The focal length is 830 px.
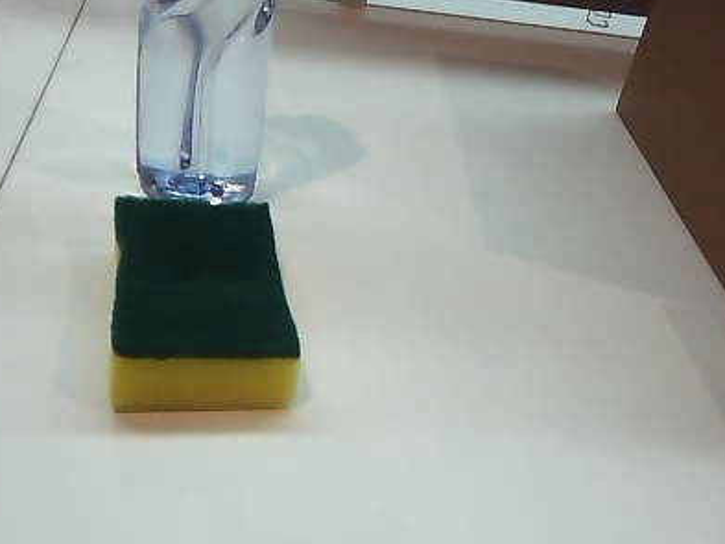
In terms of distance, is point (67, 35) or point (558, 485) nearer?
point (558, 485)

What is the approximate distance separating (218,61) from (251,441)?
0.177m

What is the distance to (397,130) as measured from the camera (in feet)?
1.768

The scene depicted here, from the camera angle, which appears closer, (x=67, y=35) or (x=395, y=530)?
(x=395, y=530)

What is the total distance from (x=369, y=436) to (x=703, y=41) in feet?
1.062

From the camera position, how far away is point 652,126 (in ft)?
1.822

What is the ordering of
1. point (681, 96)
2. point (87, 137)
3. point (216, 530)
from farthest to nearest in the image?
point (681, 96) → point (87, 137) → point (216, 530)

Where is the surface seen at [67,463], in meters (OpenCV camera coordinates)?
(-0.104, 0.067, 0.286)

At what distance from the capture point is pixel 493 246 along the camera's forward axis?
447 millimetres

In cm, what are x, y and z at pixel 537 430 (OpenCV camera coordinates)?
(7.1, 6.4, 34.0)

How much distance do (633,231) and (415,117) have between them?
0.523 ft

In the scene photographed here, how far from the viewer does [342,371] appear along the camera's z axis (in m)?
0.349

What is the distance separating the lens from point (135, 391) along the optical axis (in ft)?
1.003

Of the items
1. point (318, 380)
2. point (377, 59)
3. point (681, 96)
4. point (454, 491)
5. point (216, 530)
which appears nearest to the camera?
point (216, 530)

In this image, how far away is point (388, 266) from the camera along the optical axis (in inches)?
16.43

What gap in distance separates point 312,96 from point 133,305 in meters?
0.276

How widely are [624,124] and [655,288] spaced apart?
0.196 m

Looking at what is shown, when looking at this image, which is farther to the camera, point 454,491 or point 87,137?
point 87,137

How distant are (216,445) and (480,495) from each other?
0.099 meters

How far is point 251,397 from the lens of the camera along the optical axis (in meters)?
0.318

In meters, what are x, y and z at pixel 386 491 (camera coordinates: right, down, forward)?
(0.009, 0.080, 0.301)

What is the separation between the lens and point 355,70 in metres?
0.601

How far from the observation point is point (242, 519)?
0.280 metres
